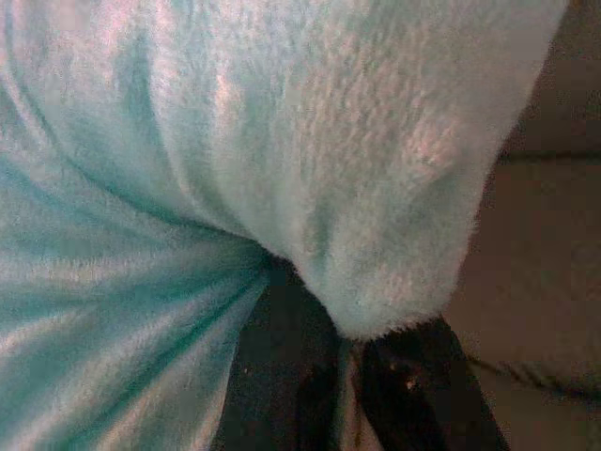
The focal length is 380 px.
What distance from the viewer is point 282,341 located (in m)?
0.06

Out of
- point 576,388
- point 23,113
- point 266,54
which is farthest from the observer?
point 576,388

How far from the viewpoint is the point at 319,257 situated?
6.1 cm

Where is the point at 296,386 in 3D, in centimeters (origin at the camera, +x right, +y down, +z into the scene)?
(-0.1, 2.5, 5.8)

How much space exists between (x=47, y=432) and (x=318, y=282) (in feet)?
0.22

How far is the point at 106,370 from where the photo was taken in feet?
0.27

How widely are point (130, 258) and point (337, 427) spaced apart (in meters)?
0.06

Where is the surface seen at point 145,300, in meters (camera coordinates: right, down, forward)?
(-0.036, 0.018, 0.088)

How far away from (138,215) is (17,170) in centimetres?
2.9

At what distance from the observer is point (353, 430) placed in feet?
0.22

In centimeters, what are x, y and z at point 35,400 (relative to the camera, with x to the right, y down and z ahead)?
(-5.7, 3.9, 8.2)

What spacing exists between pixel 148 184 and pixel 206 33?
1.28 inches

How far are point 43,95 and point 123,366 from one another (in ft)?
0.19

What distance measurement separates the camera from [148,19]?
2.39 inches

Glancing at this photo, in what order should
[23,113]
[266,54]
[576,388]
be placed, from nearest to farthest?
1. [266,54]
2. [23,113]
3. [576,388]

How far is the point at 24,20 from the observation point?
0.235ft

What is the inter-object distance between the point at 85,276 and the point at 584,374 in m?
0.38

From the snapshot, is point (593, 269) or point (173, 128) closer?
point (173, 128)

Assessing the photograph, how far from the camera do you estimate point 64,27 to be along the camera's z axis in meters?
0.07

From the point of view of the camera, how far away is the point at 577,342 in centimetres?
32.1

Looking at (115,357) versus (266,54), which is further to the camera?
(115,357)

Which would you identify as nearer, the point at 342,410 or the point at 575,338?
the point at 342,410

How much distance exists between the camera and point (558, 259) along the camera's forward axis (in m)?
0.37
